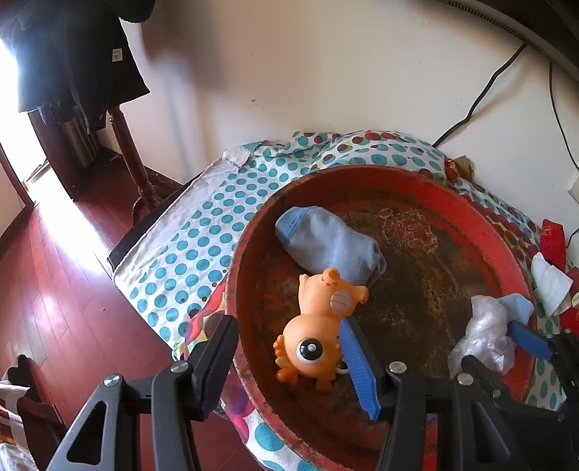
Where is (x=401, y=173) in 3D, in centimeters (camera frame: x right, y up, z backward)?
(14.1, 8.0, -27.3)

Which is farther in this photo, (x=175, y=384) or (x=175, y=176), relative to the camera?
(x=175, y=176)

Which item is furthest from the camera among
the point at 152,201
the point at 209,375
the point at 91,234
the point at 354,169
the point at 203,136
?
the point at 91,234

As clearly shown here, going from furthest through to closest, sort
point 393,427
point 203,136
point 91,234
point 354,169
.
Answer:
point 91,234 > point 203,136 > point 354,169 > point 393,427

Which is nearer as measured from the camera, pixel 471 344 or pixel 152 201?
pixel 471 344

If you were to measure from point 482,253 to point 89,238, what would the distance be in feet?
5.25

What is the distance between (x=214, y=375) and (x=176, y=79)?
899 mm

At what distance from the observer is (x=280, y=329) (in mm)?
184

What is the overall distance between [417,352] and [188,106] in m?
0.90

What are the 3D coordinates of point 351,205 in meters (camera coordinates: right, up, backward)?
(0.074, 0.037, -0.281)

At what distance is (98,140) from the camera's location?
1.58 metres

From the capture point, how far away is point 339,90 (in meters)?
0.42

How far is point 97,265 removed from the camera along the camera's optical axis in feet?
2.94

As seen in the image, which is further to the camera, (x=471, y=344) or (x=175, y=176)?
(x=175, y=176)

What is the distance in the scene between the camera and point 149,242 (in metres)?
0.42

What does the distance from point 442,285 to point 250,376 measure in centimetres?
20.9

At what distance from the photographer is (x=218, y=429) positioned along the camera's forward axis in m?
0.53

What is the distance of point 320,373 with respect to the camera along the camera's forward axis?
0.14 meters

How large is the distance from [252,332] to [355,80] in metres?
0.46

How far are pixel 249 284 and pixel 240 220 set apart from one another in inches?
11.42

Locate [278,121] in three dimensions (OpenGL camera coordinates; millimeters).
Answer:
(-26, 288, -558)

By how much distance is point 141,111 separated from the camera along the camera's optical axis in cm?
89.3

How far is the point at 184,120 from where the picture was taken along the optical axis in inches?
30.13
